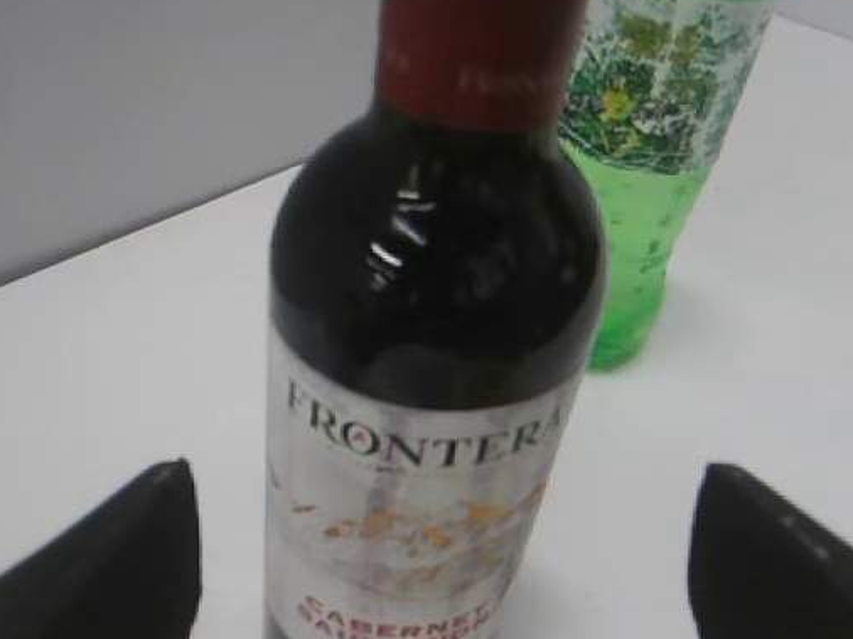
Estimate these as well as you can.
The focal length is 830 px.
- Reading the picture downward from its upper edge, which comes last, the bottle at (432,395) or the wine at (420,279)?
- the bottle
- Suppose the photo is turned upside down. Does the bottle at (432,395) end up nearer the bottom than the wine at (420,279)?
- no
